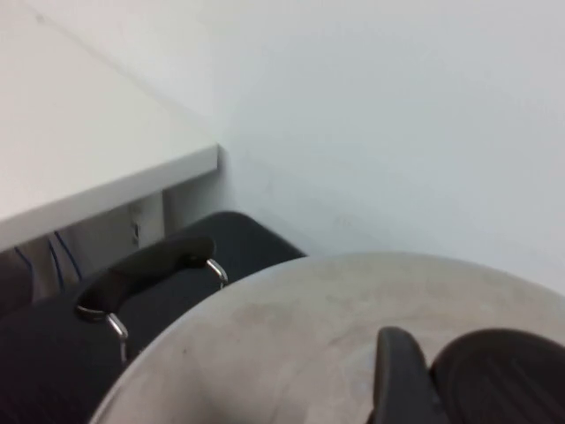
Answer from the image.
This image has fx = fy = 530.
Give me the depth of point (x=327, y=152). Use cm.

44.8 cm

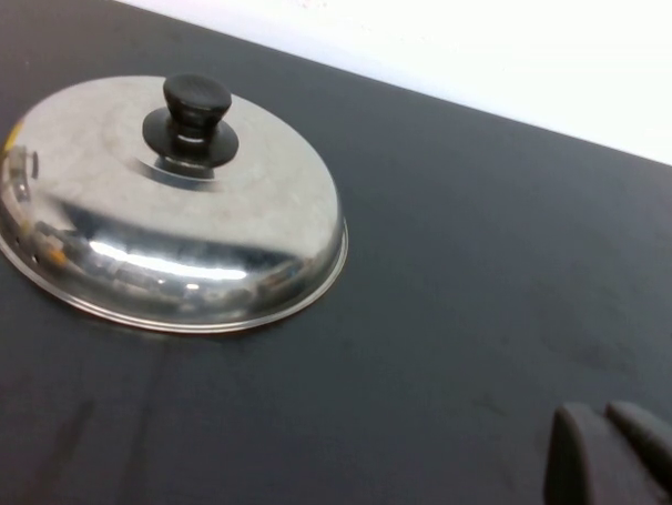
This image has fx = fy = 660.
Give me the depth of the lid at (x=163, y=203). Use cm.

29.0 cm

